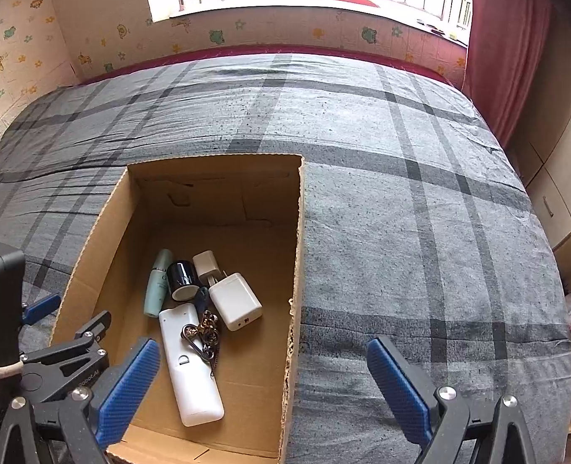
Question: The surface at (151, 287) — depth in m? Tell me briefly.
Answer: 0.271 m or so.

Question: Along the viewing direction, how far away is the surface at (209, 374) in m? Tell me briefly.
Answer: Close to 0.224 m.

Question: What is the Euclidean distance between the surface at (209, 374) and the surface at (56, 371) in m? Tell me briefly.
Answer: roughly 0.157 m

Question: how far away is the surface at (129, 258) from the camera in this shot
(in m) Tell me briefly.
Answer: About 0.286 m from the camera.

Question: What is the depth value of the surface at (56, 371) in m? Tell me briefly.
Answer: Approximately 0.096 m.

